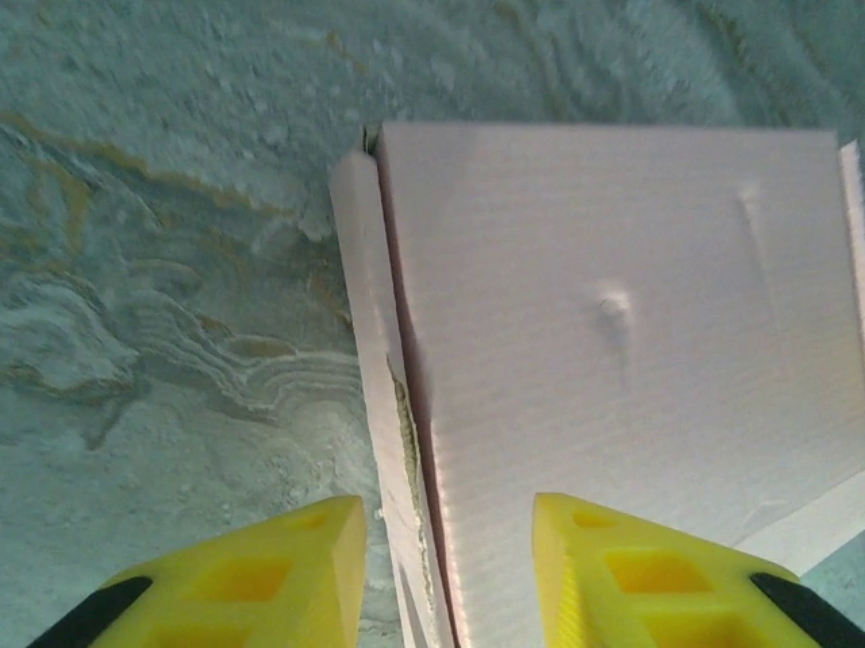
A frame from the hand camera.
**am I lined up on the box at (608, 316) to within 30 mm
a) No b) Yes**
a

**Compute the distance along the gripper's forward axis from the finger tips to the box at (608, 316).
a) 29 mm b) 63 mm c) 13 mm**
b

